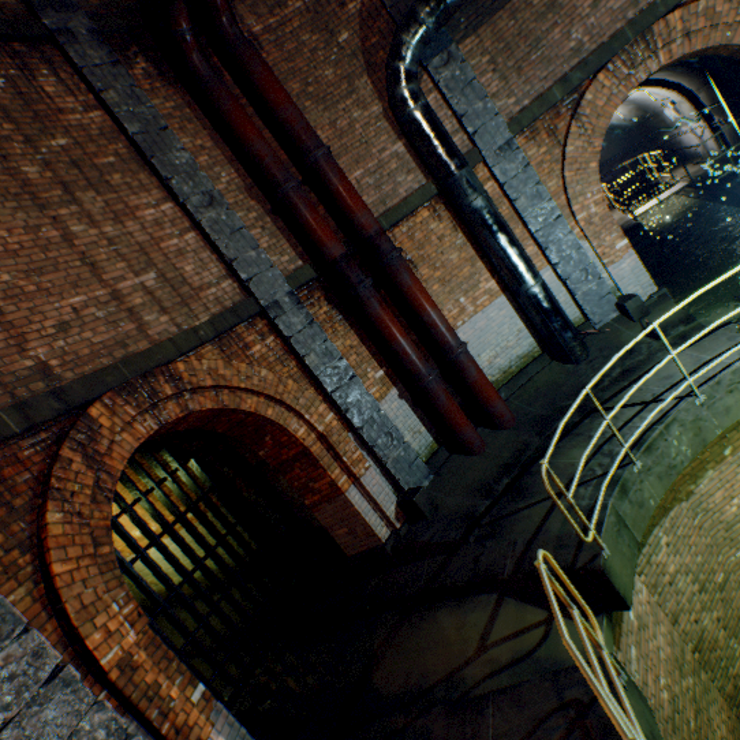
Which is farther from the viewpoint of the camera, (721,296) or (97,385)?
(721,296)

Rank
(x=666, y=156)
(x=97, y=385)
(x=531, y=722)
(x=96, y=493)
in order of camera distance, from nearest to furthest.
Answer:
(x=531, y=722) → (x=96, y=493) → (x=97, y=385) → (x=666, y=156)

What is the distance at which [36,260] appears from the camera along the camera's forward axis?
5.41 m

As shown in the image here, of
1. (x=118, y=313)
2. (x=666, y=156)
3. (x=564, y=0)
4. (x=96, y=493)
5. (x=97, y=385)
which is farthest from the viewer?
(x=666, y=156)

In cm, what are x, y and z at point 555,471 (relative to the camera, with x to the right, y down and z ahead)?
(282, 155, 656)

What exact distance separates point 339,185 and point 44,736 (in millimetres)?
7651

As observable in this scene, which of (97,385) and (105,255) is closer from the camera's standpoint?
(97,385)

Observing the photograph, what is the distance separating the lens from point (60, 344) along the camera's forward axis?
5.12m

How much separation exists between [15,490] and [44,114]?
5.42 m

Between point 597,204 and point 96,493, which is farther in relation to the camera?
point 597,204

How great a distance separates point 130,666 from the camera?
381 centimetres

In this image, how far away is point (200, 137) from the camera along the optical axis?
7637mm

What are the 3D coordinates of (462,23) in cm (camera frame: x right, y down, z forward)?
(177, -662, 843)

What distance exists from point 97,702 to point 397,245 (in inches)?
309

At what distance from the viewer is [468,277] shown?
904 centimetres

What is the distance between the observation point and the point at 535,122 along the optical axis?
28.3ft

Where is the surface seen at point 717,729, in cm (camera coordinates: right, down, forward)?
(453, 469, 550)

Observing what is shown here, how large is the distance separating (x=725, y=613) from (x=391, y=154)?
377 inches

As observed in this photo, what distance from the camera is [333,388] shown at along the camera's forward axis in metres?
7.44

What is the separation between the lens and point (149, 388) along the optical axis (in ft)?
18.1

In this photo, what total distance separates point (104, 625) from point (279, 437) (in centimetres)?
355

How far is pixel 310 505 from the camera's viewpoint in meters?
7.54

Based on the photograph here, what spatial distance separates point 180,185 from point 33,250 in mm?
2425
